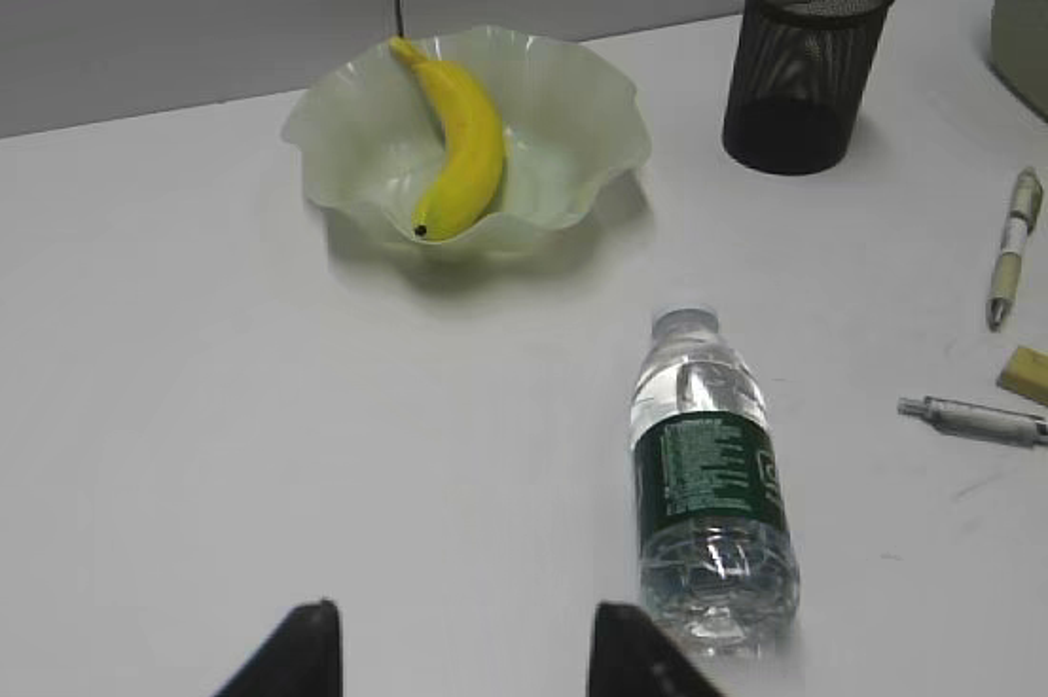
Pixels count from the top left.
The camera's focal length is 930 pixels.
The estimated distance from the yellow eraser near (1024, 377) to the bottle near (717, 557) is 21.2 centimetres.
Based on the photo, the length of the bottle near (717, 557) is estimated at 15.9 centimetres.
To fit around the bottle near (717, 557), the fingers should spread 5.4 centimetres.
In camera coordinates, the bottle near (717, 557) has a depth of 34.9 centimetres.
